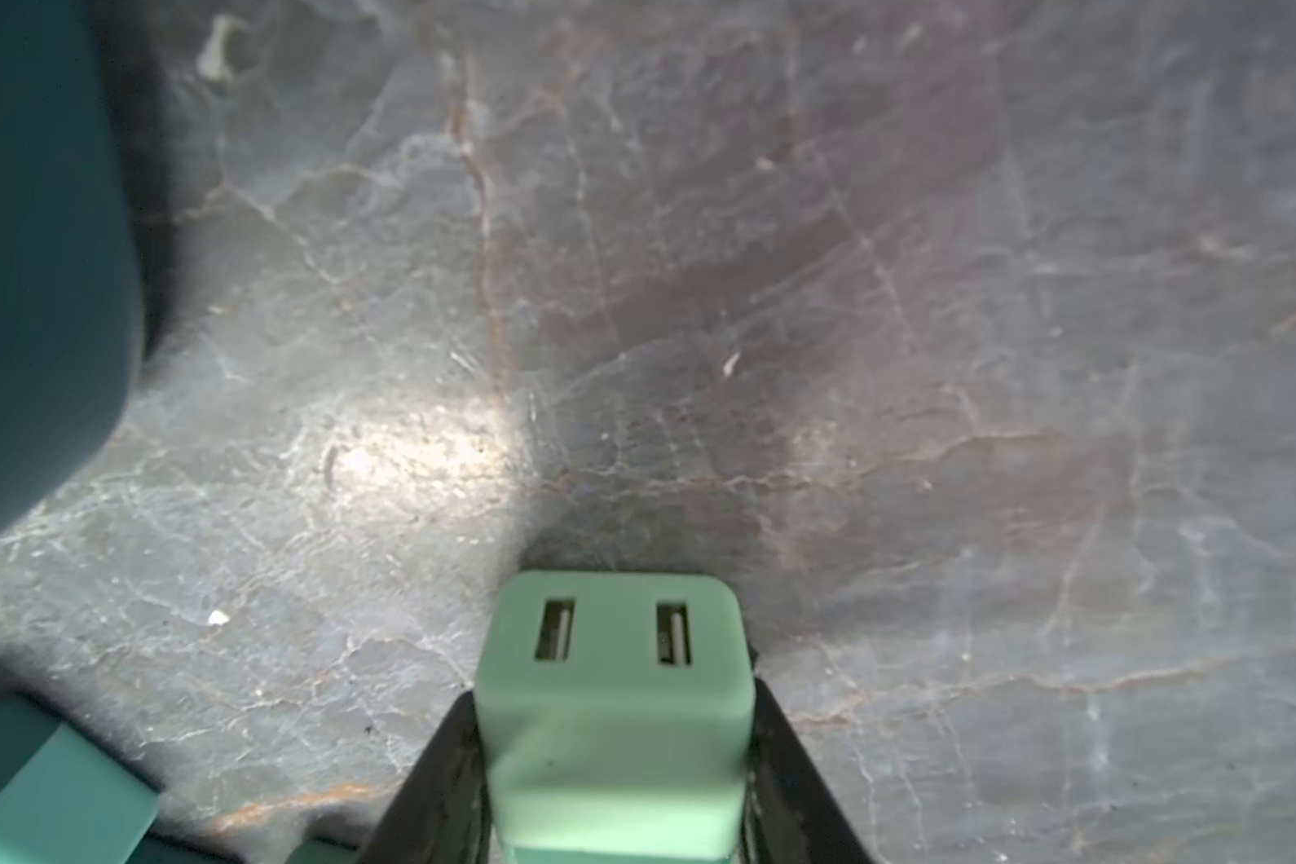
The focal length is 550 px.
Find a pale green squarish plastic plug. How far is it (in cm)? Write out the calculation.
Location: (613, 677)
Edges: (480, 726), (750, 735)
Span in pixels = sqrt((750 - 480)^2 + (735 - 726)^2) = 270 px
Actual span ≈ 3.7 cm
Distance from the camera = focal length * actual span / span in pixels = 550 * 3.7 / 270 = 7.5 cm
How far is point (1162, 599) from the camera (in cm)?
9.3
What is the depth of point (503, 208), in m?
0.072
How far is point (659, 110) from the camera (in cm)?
6.6
